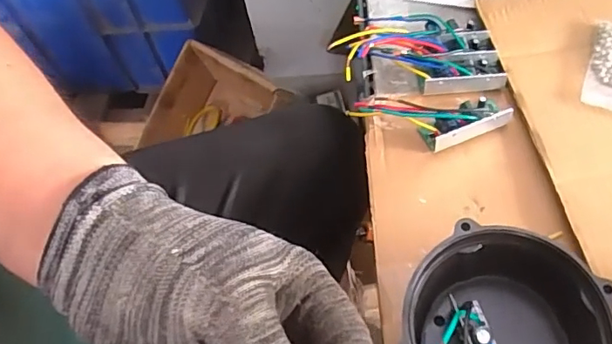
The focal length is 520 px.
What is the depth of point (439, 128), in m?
0.48
